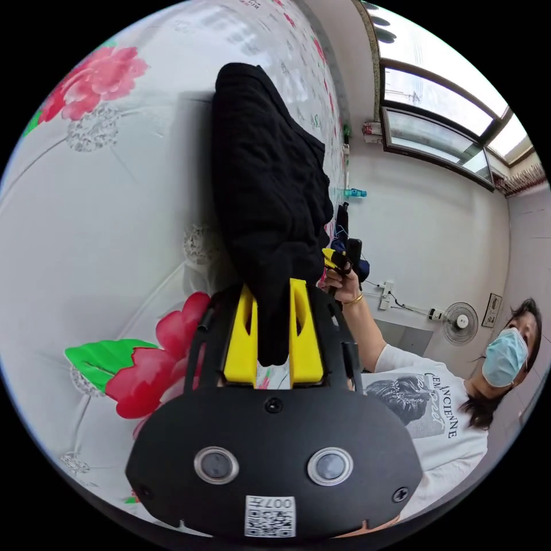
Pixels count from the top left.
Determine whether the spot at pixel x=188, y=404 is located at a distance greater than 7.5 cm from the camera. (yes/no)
No
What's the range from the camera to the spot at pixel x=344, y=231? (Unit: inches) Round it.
Roughly 42 in
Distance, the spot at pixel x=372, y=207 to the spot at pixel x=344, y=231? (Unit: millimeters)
Roughly 759 mm
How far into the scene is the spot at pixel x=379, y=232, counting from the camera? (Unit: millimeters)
Roughly 1448 mm
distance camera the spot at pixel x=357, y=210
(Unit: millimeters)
Roughly 1514 mm
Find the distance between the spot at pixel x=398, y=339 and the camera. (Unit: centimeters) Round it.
Roughly 153 cm
